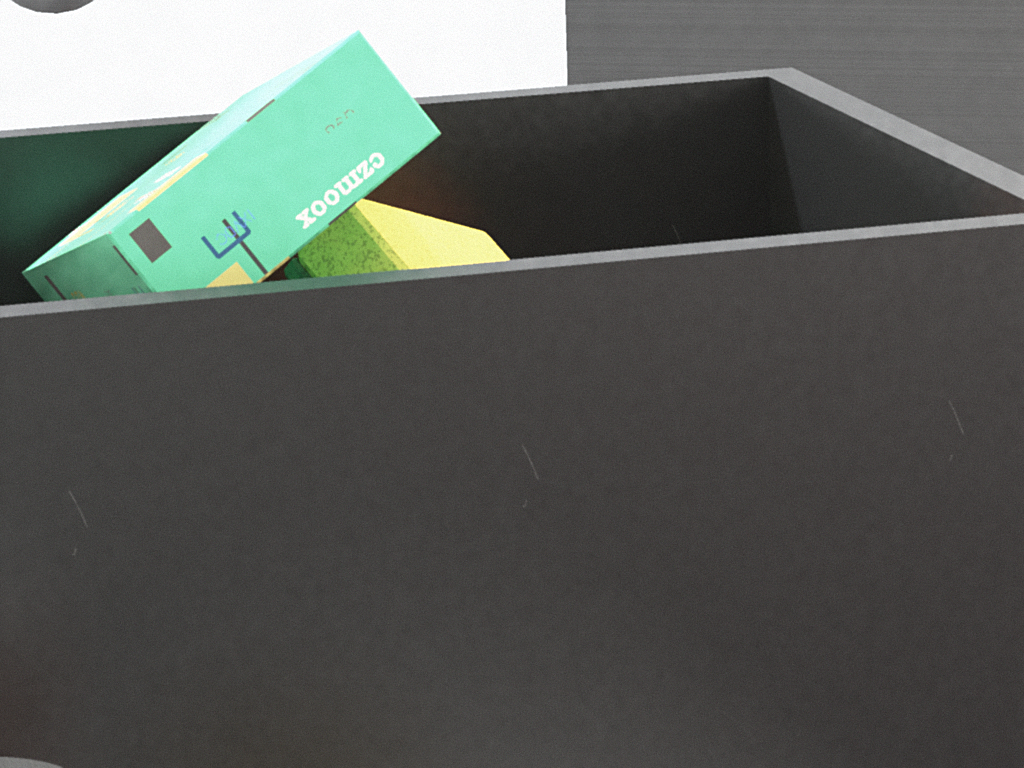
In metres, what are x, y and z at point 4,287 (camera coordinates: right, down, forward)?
(-0.161, -0.031, 1.248)

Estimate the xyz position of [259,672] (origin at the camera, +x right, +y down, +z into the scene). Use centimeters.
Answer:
(-6.7, 7.6, 103.7)

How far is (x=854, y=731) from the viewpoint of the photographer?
42.82 inches

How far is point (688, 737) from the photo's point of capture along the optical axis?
3.525 ft

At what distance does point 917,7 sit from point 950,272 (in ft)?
4.962

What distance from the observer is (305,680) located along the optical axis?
1.041 m

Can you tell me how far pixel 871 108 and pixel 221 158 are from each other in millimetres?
256

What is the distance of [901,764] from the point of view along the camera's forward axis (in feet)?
3.589

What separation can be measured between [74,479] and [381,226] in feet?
0.537

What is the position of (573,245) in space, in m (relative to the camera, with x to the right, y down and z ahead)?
(0.020, -0.046, 1.296)

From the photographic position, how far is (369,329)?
102.3cm

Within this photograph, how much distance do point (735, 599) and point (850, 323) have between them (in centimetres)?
8.1

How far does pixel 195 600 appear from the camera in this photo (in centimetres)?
102.7

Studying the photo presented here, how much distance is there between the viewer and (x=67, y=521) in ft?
3.323

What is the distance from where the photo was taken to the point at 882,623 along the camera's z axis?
1.082 meters

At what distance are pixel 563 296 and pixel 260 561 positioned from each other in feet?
0.347

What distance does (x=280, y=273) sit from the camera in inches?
50.04

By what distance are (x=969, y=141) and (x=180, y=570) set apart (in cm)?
160.3
